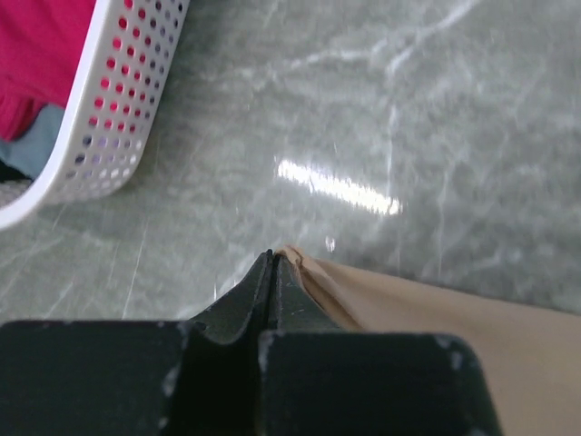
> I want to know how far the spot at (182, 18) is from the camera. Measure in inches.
9.9 inches
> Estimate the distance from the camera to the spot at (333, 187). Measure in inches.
9.0 inches
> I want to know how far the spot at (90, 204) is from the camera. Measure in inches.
11.6 inches
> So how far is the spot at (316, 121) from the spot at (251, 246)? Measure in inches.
3.7 inches
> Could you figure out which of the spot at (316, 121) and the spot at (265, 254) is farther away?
the spot at (316, 121)
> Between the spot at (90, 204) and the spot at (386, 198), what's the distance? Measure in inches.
9.4 inches
